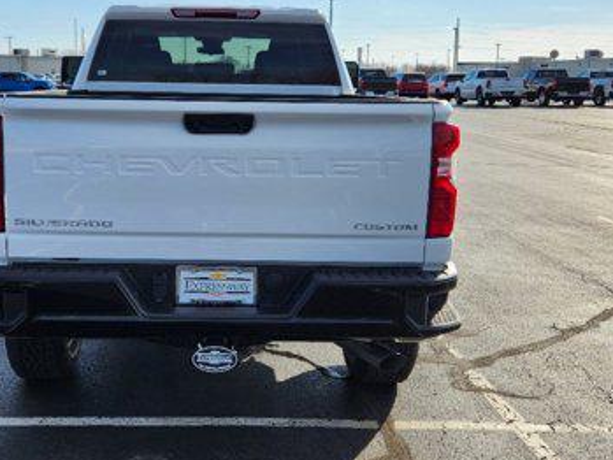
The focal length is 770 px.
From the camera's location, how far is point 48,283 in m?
3.22

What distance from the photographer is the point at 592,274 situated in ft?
24.4

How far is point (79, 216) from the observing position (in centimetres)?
325

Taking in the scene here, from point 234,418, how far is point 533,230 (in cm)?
615

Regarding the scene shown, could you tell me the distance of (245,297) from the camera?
340cm

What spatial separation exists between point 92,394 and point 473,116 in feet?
104

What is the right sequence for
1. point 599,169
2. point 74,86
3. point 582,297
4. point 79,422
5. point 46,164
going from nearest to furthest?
point 46,164 → point 79,422 → point 74,86 → point 582,297 → point 599,169

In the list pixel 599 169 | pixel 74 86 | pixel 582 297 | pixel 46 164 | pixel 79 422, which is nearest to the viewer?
pixel 46 164

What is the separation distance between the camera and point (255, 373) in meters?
4.78

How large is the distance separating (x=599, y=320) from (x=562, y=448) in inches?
90.1

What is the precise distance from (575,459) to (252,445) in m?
1.55

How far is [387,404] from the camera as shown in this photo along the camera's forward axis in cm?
441

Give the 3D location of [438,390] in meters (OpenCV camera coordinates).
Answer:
(0.75, 0.93, 4.63)

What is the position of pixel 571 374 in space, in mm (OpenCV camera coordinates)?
(1608, 881, 4976)

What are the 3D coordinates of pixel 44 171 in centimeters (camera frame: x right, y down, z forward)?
(-112, -25, 319)

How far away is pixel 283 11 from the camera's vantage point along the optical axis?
5.33 metres

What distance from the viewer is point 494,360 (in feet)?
16.8

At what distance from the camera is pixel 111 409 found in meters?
4.09

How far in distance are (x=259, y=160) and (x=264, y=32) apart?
7.59 feet

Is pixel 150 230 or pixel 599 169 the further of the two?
pixel 599 169

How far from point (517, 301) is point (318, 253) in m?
3.50

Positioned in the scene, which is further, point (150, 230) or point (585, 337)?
point (585, 337)

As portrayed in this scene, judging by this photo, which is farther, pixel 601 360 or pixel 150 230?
pixel 601 360
